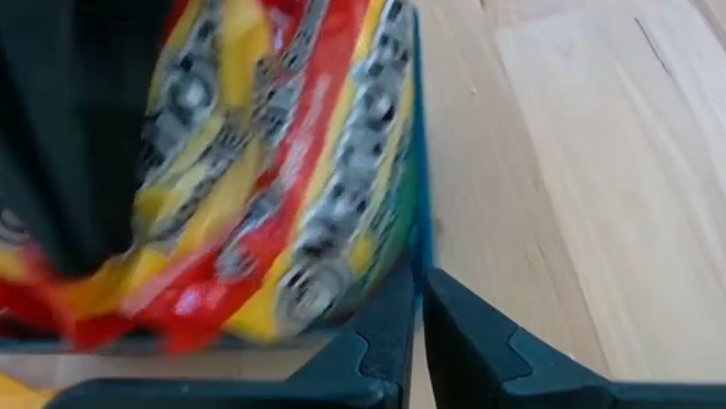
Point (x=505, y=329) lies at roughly 7 cm from the camera.
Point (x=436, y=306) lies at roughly 9 cm from the camera.
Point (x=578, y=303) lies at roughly 17 cm from the camera.
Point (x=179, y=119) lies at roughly 12 cm from the camera.
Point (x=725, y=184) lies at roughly 18 cm from the camera.
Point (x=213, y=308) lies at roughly 12 cm from the camera.
